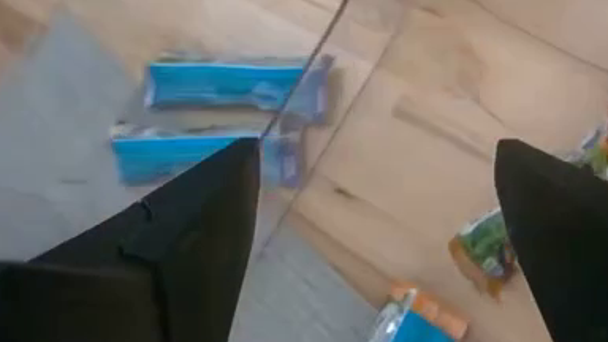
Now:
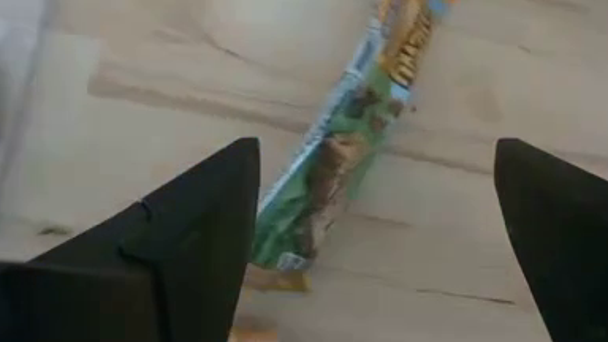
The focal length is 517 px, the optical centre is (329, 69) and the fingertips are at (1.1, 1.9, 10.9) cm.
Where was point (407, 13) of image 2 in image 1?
out of view
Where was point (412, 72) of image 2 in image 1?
out of view
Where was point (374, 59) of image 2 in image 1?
[598, 143]
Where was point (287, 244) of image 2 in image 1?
[495, 253]
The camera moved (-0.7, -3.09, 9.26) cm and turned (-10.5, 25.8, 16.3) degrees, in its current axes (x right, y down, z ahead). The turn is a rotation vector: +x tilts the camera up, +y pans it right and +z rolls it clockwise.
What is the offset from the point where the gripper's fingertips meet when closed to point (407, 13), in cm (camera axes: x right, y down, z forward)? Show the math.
Match in image 1: out of view, so can't triangulate
Depth by eye ≈ 18.9 cm
Right of the camera = (x - centre x) * depth / focal length = (407 - 329) * 18.9 / 517 = 2.9 cm
Down from the camera = (y - centre y) * depth / focal length = (13 - 69) * 18.9 / 517 = -2.0 cm
From the fingertips = (right, down, depth) - fingertips = (2.9, -2.0, 18.9) - (1.1, 1.9, 10.9) = (1.8, -3.9, 8.0) cm
Would the fingertips close on that exact spot? no
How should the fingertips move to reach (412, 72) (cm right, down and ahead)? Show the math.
Match in image 1: out of view, so can't triangulate
Depth by eye ≈ 19.2 cm
Right of the camera = (x - centre x) * depth / focal length = (412 - 329) * 19.2 / 517 = 3.1 cm
Down from the camera = (y - centre y) * depth / focal length = (72 - 69) * 19.2 / 517 = 0.1 cm
From the fingertips = (right, down, depth) - fingertips = (3.1, 0.1, 19.2) - (1.1, 1.9, 10.9) = (2.0, -1.8, 8.3) cm
Would the fingertips close on that exact spot? no
